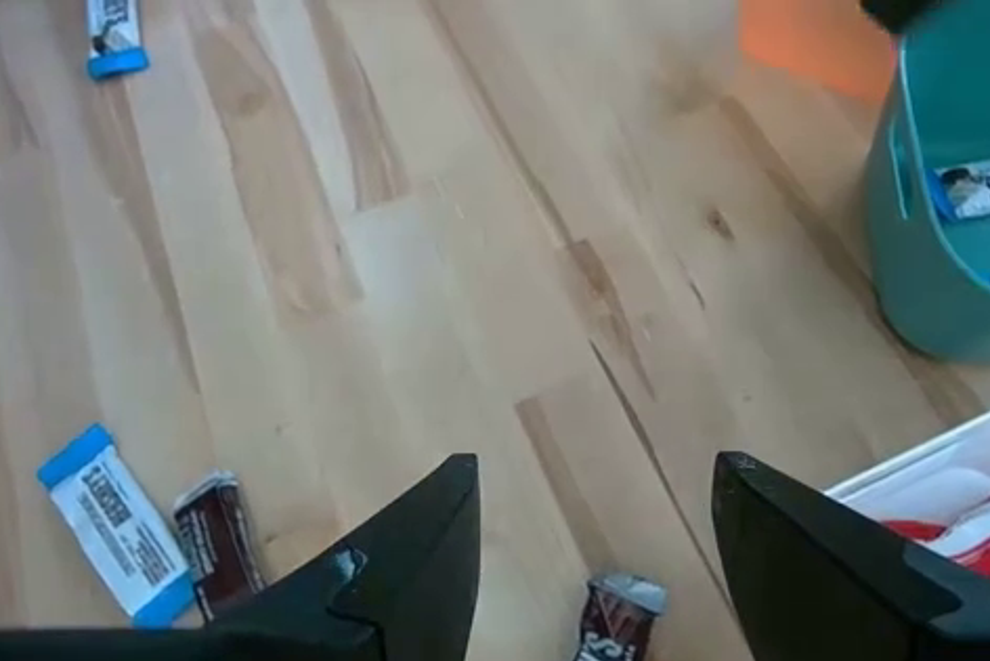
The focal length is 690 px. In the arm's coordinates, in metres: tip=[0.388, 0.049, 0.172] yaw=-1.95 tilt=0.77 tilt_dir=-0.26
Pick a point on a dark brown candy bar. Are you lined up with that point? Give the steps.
Dark brown candy bar: pixel (210, 515)
Going straight down, the gripper lands at: (628, 593)
Gap right in the picture: about -0.171 m
Gap up in the picture: about 0.031 m
Picture right, in the arm's axes = (cos(yaw), sin(yaw)) = (cos(-1.95), sin(-1.95)) = (-0.370, -0.929)
Picture up, in the arm's axes = (-sin(yaw), cos(yaw)) = (0.929, -0.370)
Move = gap right * picture right + gap up * picture up = -0.171 * (-0.370, -0.929) + 0.031 * (0.929, -0.370) = (0.092, 0.147) m
New position = tip + move = (0.388, 0.049) + (0.092, 0.147) = (0.480, 0.196) m
Length of the move = sqrt(0.092^2 + 0.147^2) = 0.173 m
Lined up (within 0.02 m)? 0.173 >= 0.02, so no
